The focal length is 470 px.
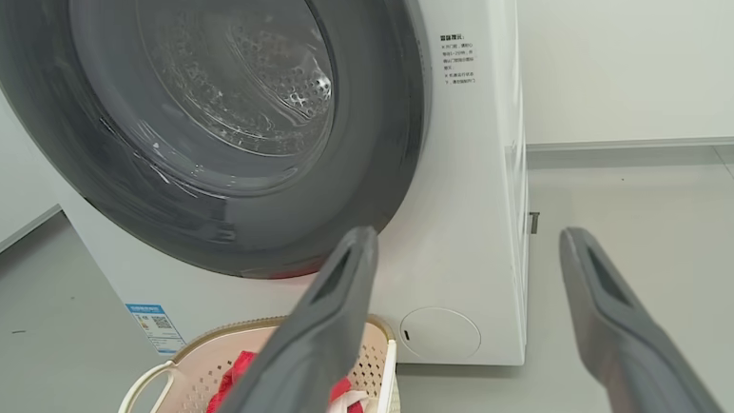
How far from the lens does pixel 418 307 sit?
23.47 inches

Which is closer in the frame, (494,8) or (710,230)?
(494,8)

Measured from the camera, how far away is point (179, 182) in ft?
1.963

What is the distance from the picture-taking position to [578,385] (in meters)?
0.590

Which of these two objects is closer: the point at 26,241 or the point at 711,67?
the point at 711,67

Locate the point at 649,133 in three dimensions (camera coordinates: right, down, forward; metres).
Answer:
(0.640, -0.165, 0.971)

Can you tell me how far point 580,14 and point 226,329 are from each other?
85.2cm

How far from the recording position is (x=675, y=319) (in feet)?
2.091

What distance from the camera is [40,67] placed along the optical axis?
0.552m

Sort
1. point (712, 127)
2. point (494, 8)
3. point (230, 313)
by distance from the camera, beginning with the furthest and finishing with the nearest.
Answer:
point (712, 127) → point (230, 313) → point (494, 8)

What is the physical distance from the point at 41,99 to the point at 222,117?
7.19 inches

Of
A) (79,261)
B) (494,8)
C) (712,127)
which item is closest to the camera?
(494,8)

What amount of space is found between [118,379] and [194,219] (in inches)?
16.72

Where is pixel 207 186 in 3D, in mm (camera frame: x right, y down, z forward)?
(-186, -23, 596)

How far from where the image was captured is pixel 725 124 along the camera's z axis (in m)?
0.900

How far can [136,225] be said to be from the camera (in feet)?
1.991

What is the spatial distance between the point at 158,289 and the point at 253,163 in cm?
26.5

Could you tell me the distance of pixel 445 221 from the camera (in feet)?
1.678

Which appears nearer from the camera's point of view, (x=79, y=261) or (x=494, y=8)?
(x=494, y=8)

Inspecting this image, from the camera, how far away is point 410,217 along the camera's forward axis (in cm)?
52.2

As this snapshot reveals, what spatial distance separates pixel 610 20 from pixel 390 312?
0.734 metres

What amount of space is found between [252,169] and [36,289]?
866mm

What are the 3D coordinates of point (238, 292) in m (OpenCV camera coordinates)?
(-0.170, 0.116, 0.672)
